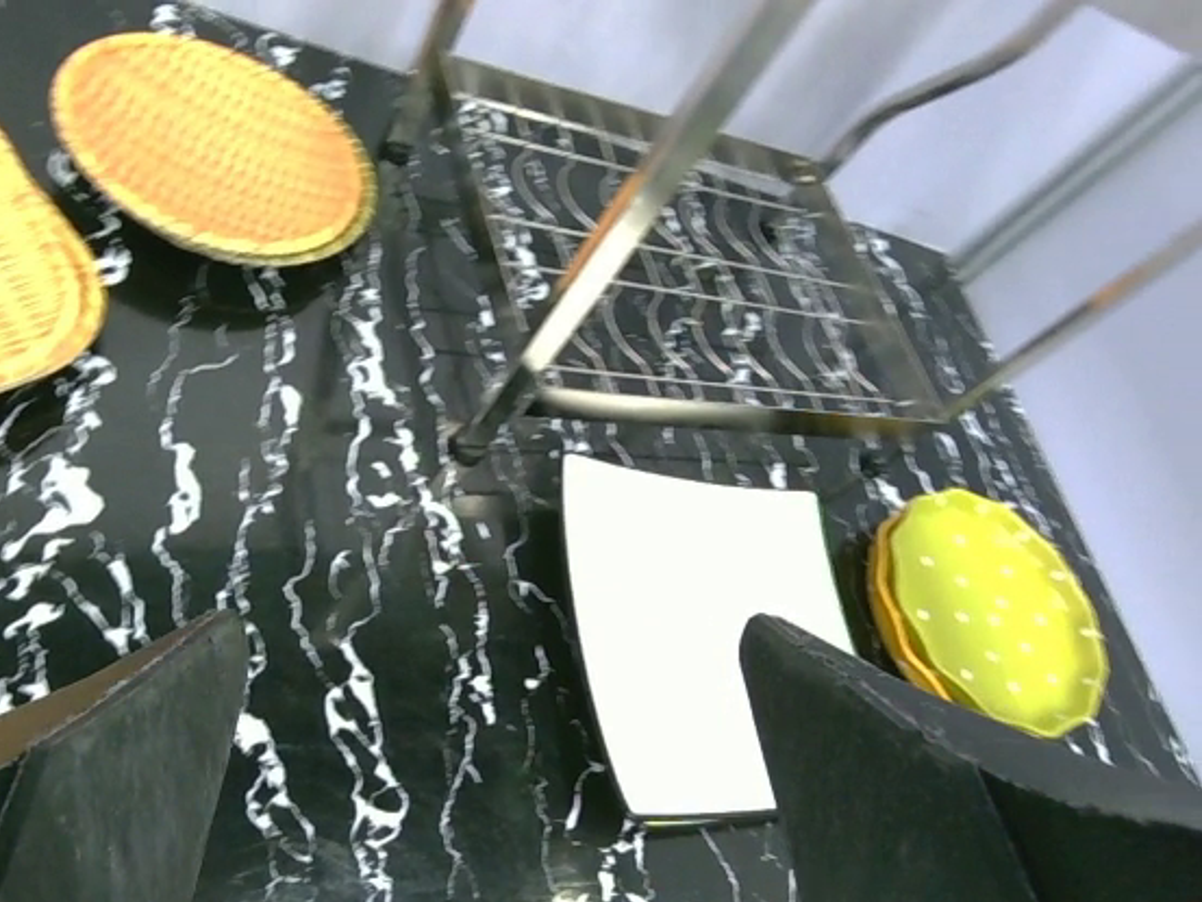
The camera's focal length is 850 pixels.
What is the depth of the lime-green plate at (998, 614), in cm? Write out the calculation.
Physical size ≈ 19.5 cm
Edges: (935, 493), (1061, 734)
Size in the image = √((1061 - 935)² + (734 - 493)²) = 272 px
Depth = focal length × physical size / size in the image = 850 × 19.5 / 272 = 60.9 cm
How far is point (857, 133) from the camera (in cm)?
71.4
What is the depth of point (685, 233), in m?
0.75
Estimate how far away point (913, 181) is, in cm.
86.6
